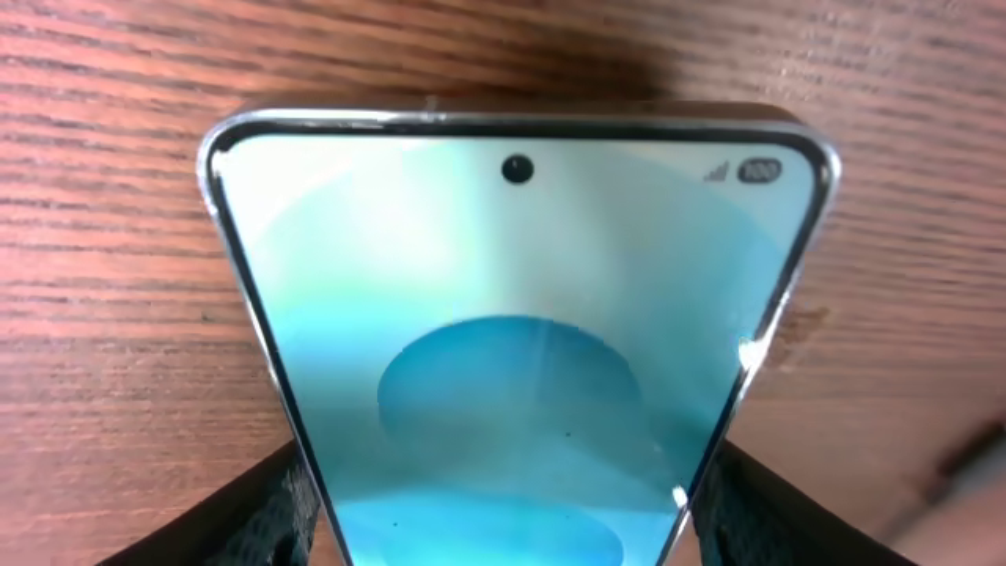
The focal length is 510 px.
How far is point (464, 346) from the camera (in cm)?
6.7
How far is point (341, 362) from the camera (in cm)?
6.8
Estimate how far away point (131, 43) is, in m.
0.053
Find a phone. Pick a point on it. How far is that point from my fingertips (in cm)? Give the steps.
Where the fingertips would meet: pixel (498, 465), depth: about 9.5 cm
Phone: pixel (514, 264), depth: about 6.0 cm
Forward = object depth - fingertip depth = 6.0 - 9.5 = -3.5 cm
Right of the fingertips: about 0.2 cm
Down from the fingertips: about -3.6 cm
Distance = sqrt(forward^2 + right^2 + down^2) = sqrt((-3.5)^2 + 0.2^2 + (-3.6)^2) = 5.0 cm
